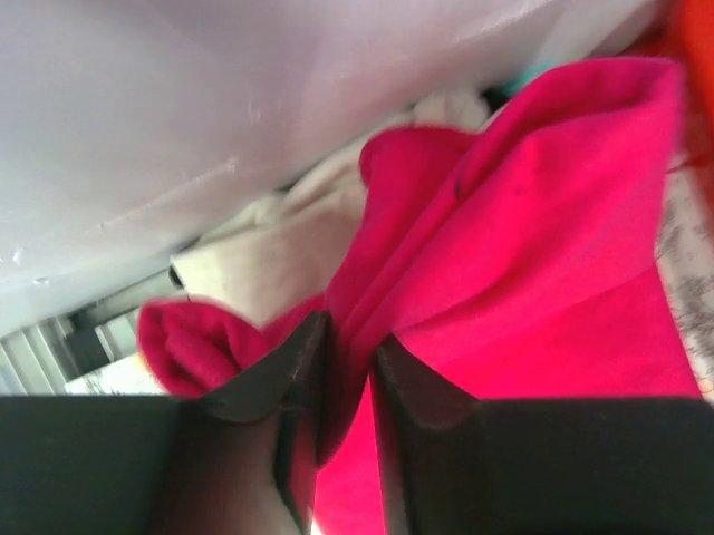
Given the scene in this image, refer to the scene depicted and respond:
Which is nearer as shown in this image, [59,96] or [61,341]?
[59,96]

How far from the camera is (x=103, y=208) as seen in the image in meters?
0.14

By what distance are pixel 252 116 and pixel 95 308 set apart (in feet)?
1.07

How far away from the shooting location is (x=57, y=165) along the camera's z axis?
9.9 cm

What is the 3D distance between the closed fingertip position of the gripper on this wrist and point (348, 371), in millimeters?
22

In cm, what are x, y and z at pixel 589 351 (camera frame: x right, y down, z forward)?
(11.8, 3.9, 21.1)

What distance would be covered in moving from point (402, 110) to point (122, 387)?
0.31 metres

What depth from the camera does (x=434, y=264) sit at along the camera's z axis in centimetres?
14.5

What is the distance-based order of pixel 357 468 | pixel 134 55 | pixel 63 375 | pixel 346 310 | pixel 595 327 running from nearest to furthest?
pixel 134 55, pixel 346 310, pixel 357 468, pixel 595 327, pixel 63 375

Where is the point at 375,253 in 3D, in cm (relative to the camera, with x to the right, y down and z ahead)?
(0.9, -0.6, 15.1)

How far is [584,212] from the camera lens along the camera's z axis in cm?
15.6

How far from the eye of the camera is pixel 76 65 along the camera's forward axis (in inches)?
2.67

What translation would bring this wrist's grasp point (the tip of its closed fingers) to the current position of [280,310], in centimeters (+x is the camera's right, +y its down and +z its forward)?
(-3.4, 0.2, 7.7)

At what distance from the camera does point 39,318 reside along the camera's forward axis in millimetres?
332

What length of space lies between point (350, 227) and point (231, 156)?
0.08 m

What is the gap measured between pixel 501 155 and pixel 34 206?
145 millimetres

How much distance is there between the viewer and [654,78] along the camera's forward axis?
0.490 feet

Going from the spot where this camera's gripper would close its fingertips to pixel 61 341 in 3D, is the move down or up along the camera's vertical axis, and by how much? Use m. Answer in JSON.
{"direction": "down", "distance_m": 0.043}

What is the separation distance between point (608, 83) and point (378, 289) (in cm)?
11.0

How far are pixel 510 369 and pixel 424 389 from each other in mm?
142

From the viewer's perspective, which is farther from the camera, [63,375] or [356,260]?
[63,375]

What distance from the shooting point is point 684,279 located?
0.24 meters

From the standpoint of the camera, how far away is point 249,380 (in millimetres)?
88

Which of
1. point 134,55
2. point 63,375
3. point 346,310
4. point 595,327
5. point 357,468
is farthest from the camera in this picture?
point 63,375

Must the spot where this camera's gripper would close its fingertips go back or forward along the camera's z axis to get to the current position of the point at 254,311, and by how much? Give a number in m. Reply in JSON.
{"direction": "forward", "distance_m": 0.084}

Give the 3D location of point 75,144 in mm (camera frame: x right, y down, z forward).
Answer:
(-58, -27, 92)

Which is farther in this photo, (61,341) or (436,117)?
(61,341)
